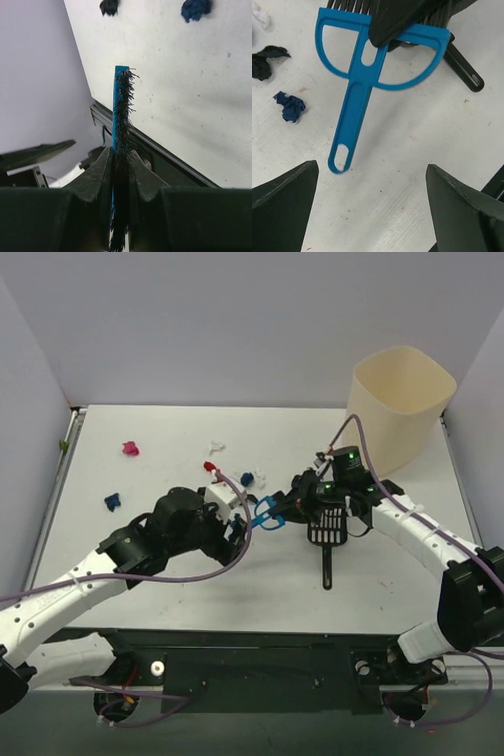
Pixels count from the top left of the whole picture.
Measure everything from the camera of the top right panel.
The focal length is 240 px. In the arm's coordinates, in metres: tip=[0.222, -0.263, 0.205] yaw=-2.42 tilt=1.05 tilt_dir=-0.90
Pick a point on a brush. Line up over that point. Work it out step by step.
Brush: pixel (361, 77)
Where the gripper would land: (362, 175)
Error right in the image ~ -0.007 m
Error up in the image ~ 0.070 m
Image right, in the arm's axes = (cos(yaw), sin(yaw)) = (cos(-2.42), sin(-2.42)) = (-0.751, -0.661)
Image up, in the arm's axes = (-sin(yaw), cos(yaw)) = (0.661, -0.751)
Move = error right * image right + error up * image up = -0.007 * (-0.751, -0.661) + 0.070 * (0.661, -0.751) = (0.052, -0.048) m
Target = tip + move = (0.222, -0.263) + (0.052, -0.048) = (0.274, -0.311) m
Length of the move = sqrt(0.052**2 + (-0.048)**2) = 0.071 m
Lined up before moving (within 0.02 m)? 0.071 >= 0.02, so no
